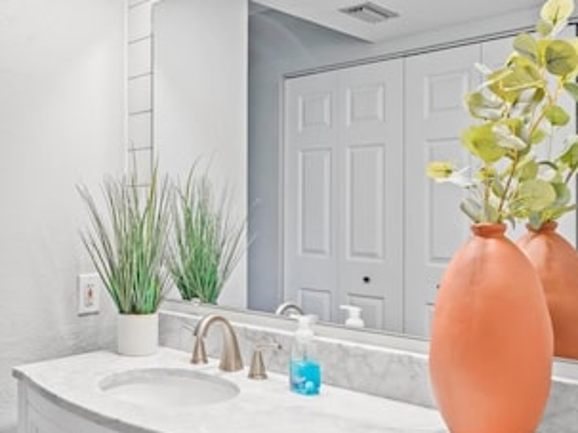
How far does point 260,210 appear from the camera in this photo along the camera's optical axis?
176 centimetres

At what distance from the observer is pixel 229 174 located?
183 centimetres

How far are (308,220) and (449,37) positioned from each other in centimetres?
54

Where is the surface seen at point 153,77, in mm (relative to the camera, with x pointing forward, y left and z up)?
(1945, 422, 431)

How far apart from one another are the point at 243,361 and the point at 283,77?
2.47 feet

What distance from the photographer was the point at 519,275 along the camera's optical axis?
1.08m

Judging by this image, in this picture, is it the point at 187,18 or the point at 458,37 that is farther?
the point at 187,18

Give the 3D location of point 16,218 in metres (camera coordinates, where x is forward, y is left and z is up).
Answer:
(1.72, 0.77, -0.01)

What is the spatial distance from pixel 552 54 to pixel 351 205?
549mm

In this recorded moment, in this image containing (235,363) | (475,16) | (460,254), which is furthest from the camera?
(235,363)

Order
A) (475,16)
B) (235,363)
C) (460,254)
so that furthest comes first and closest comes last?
1. (235,363)
2. (475,16)
3. (460,254)

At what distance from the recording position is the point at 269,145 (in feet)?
5.70

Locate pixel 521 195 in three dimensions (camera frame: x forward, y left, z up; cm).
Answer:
(116, -39, 4)

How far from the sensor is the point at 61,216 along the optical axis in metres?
1.84

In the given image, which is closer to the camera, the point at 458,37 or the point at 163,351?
the point at 458,37

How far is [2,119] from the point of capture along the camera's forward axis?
1692 millimetres

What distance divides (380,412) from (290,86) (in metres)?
0.84

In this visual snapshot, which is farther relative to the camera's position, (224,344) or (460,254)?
(224,344)

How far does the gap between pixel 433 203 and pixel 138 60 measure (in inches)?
41.9

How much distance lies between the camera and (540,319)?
1082mm

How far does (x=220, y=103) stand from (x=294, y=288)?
0.59 meters

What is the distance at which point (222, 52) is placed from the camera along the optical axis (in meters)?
1.85

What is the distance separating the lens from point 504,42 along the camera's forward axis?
1336mm
